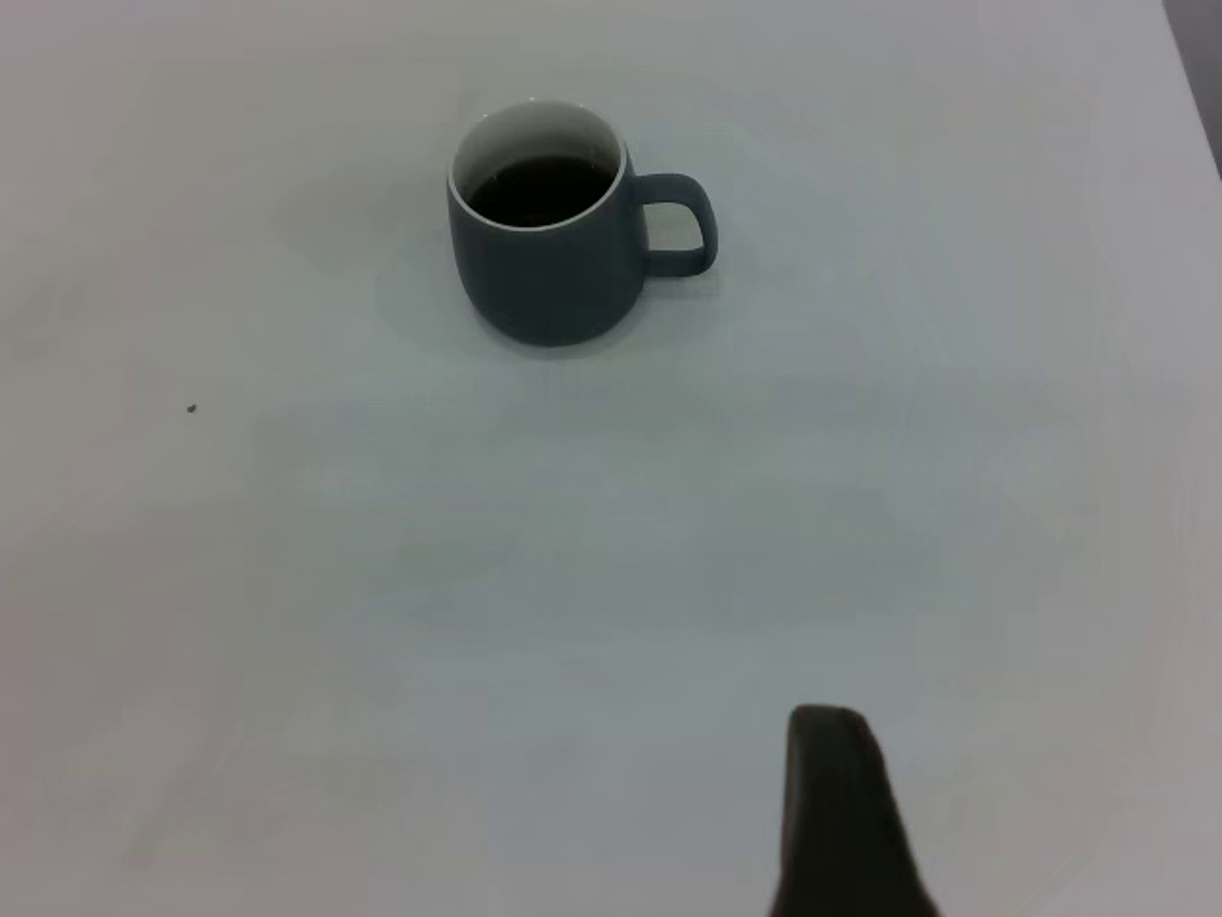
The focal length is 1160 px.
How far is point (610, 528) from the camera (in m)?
0.522
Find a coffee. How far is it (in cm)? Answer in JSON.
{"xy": [548, 190], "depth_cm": 58.1}
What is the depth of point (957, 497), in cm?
51.8
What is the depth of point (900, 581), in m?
0.500
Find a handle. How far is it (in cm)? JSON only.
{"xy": [655, 190], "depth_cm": 55.3}
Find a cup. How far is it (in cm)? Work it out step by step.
Location: (554, 276)
Endpoints: (503, 109), (628, 311)
Size in pixels = sqrt((628 - 503)^2 + (311 - 109)^2) = 238 px
True size ≈ 11.3 cm
Distance from the camera = focal length * true size / size in pixels = 1160 * 11.3 / 238 = 55.1 cm
